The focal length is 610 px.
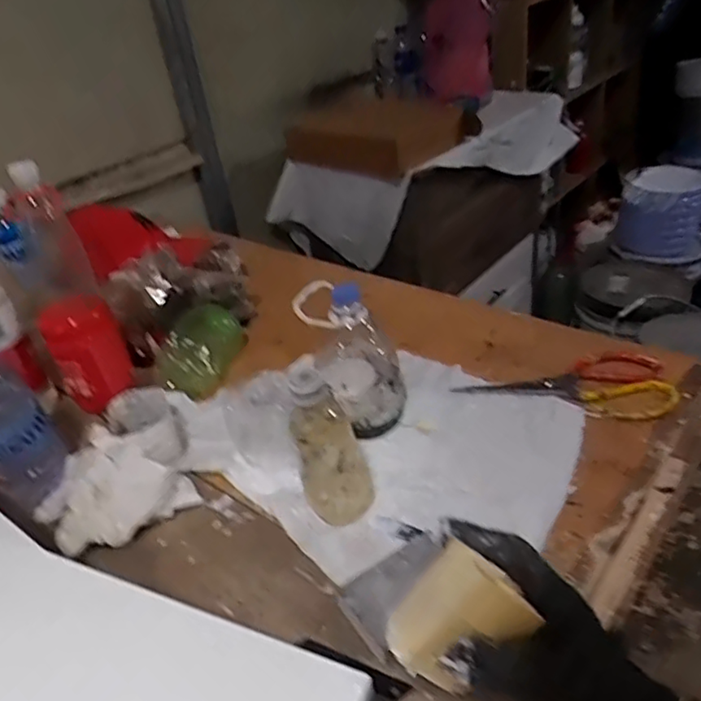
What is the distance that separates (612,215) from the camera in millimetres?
2448

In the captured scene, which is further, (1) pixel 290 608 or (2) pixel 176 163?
(2) pixel 176 163

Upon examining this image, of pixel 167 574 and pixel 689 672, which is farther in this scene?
pixel 689 672

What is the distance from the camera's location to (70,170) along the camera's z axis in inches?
53.05

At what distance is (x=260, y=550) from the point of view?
57.0 cm

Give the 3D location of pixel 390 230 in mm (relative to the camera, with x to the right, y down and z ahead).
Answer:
(100, -299, 1517)

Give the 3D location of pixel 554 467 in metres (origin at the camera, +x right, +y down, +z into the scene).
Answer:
(0.210, 0.120, 0.627)

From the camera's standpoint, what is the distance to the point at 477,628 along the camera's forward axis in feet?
1.096

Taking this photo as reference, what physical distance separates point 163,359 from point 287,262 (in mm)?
346

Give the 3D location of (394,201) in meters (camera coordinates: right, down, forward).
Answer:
(0.106, -0.358, 1.461)

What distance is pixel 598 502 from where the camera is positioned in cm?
56.8

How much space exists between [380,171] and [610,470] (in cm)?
102.0

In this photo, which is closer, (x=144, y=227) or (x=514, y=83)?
(x=144, y=227)

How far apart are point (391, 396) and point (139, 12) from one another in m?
1.123

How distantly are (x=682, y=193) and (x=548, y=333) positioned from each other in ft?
3.963

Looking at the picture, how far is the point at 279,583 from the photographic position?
0.538 meters

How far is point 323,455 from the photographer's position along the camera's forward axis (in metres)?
0.525

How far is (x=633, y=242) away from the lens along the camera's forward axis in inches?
69.79

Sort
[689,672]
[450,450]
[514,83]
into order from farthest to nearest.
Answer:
[514,83], [689,672], [450,450]

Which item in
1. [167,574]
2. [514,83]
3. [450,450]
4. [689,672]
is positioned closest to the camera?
[167,574]

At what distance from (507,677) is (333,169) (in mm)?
1328

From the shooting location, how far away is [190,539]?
1.958 feet

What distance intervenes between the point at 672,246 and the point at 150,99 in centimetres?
142.9
